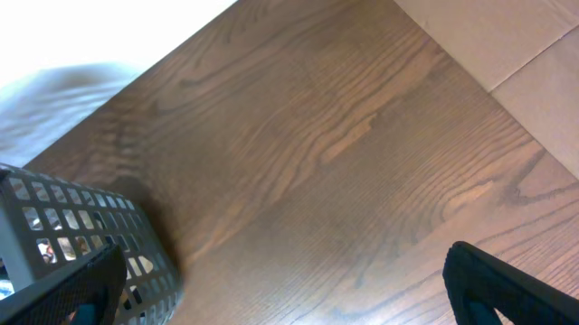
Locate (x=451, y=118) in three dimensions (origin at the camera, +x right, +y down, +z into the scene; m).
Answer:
(0.263, -0.068, 0.465)

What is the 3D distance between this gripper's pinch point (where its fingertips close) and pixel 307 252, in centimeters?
38.7

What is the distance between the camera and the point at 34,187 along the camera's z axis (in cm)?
29.9

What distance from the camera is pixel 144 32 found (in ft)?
1.614

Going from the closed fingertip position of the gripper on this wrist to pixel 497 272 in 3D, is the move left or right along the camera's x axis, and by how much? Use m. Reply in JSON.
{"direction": "right", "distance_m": 0.054}

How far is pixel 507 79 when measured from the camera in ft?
1.512

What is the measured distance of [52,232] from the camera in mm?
282

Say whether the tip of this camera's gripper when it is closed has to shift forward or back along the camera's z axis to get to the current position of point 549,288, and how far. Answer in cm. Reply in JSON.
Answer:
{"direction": "back", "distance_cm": 2.8}

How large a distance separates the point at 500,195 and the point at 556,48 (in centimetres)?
25.1

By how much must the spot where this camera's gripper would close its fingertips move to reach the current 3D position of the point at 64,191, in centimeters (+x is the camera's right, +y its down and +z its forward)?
(-26.2, 0.1, 24.9)

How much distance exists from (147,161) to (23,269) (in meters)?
0.324

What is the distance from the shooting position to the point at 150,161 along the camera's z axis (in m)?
0.530

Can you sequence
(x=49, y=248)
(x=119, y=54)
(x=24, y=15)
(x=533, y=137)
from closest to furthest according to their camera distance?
(x=49, y=248), (x=24, y=15), (x=533, y=137), (x=119, y=54)

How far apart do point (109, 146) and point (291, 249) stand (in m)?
0.388

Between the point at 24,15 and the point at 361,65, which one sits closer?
the point at 24,15

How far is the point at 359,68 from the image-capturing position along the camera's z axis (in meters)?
0.501

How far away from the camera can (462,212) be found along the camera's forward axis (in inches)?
17.37

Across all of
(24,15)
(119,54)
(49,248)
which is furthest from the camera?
(119,54)

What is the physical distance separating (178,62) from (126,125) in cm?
15.5

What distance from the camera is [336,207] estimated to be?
0.469 metres

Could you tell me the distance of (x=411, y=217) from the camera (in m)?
0.451

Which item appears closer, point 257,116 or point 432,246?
point 432,246

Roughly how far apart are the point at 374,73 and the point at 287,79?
15.0cm

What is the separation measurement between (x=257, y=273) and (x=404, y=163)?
293 mm

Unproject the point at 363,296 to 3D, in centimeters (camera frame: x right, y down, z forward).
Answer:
(11.6, 20.5, 44.2)

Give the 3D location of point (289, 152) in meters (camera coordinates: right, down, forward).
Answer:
(0.005, -0.015, 0.495)
